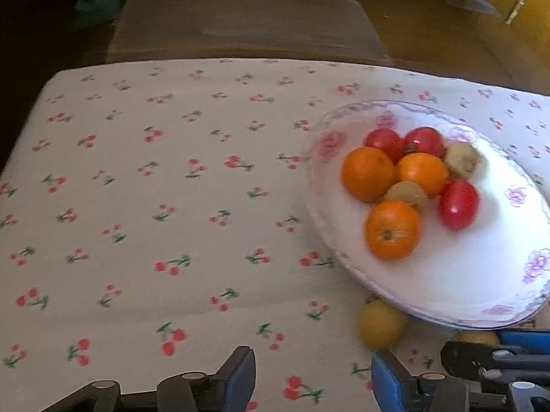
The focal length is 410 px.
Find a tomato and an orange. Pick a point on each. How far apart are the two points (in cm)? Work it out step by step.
Tomato: at (459, 199), depth ≈ 25.8 cm
Orange: at (367, 169), depth ≈ 24.5 cm
Difference across the image ≈ 6.5 cm
Depth difference = 25.8 − 24.5 = 1.3 cm
Total distance = √(difference across the image² + depth difference²) = √(6.5² + 1.3²) = 6.6 cm
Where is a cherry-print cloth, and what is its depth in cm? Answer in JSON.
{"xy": [147, 236], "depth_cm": 21.9}
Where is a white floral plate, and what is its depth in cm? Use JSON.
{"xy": [490, 274], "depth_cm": 25.7}
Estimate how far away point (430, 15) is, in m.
1.054
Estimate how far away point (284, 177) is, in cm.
26.9
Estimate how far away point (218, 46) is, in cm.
32.8
